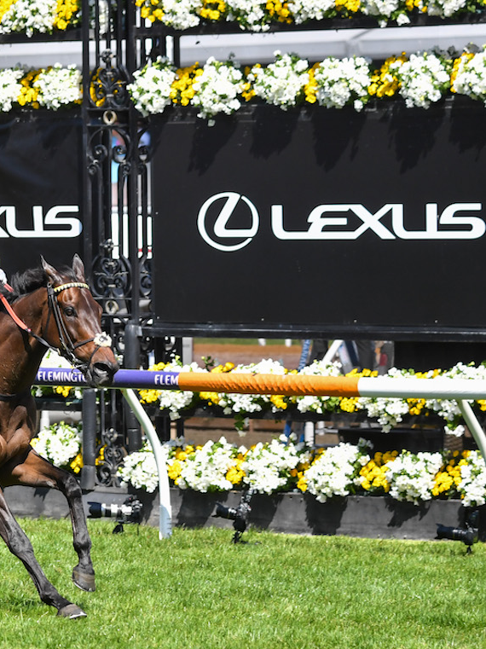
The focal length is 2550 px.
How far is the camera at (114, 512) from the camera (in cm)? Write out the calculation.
Opposite edges: (88, 516), (141, 508)
True span ≈ 34.6 cm
Span in the image = √((141 - 88)² + (516 - 508)²) = 54 px
Depth = focal length × true span / span in the image = 2550 × 34.6 / 54 = 1633.9 cm
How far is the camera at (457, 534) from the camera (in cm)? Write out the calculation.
Opposite edges: (467, 509), (467, 554)
True span ≈ 26.5 cm
Span in the image = 554 - 509 = 45 px
Depth = focal length × true span / span in the image = 2550 × 26.5 / 45 = 1501.7 cm
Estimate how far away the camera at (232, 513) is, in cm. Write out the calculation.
Opposite edges: (247, 489), (235, 543)
True span ≈ 34.5 cm
Span in the image = √((247 - 235)² + (543 - 489)²) = 55 px
Depth = focal length × true span / span in the image = 2550 × 34.5 / 55 = 1599.5 cm
